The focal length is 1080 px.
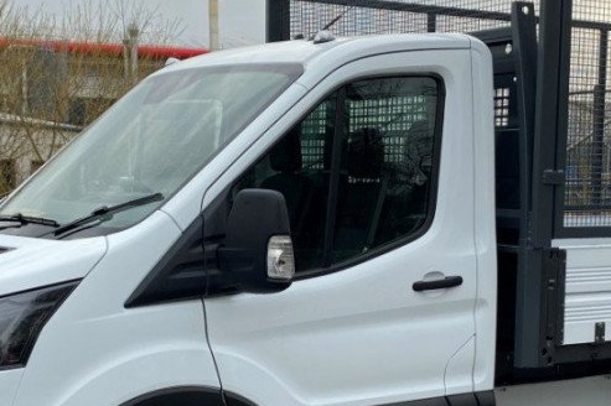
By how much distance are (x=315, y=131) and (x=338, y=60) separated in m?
0.31

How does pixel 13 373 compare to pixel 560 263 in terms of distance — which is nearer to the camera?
pixel 13 373

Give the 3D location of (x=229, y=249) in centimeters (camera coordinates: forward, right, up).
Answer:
(379, -27, -16)

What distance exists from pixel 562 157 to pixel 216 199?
1581 mm

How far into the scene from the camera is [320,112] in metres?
4.24

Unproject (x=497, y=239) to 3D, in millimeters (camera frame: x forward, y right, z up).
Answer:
(4755, 848, -163)

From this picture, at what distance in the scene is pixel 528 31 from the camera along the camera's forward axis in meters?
4.64

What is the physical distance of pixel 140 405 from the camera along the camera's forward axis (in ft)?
12.3

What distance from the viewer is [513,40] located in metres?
4.64

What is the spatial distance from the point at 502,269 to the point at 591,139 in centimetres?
72

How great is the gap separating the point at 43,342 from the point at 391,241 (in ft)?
4.82

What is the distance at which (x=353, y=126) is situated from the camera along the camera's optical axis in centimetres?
433

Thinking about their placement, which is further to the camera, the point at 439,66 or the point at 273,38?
the point at 273,38

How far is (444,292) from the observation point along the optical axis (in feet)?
14.5

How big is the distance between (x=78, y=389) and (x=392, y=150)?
5.28ft

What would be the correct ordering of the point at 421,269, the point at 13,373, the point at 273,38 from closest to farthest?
the point at 13,373
the point at 421,269
the point at 273,38

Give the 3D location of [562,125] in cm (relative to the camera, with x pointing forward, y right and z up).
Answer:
(458, 109, 33)

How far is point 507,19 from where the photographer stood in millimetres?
5068

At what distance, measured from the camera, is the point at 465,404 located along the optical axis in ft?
14.7

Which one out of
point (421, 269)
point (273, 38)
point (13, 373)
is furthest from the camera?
point (273, 38)

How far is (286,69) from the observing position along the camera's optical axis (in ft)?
14.1

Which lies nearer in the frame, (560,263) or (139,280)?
(139,280)

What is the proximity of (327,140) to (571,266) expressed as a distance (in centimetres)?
122
